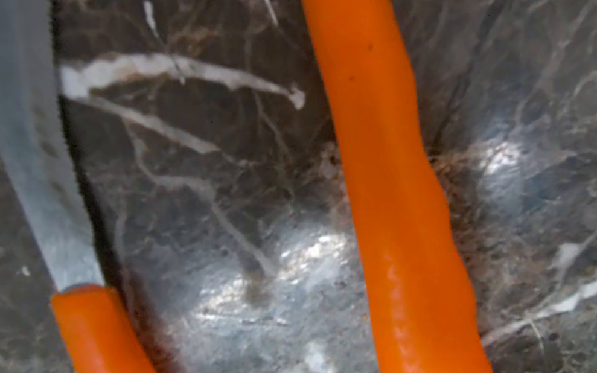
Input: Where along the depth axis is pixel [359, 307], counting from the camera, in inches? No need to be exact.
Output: around 5 inches
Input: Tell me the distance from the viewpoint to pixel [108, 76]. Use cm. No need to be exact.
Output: around 10 centimetres
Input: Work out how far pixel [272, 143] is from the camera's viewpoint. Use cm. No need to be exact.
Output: around 10 centimetres
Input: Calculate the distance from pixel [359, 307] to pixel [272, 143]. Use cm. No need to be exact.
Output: around 5 centimetres
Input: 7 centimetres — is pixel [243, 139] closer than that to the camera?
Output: no
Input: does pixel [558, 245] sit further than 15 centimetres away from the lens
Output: no
